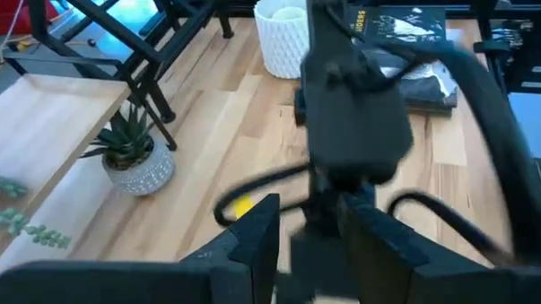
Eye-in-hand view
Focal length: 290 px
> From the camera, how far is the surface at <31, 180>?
31.3 cm
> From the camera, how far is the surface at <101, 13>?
41.1 cm
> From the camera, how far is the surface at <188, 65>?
68.5 cm
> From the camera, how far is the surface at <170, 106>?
59.8 cm
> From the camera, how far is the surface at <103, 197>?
47.3 cm
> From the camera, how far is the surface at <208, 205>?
44.4 cm
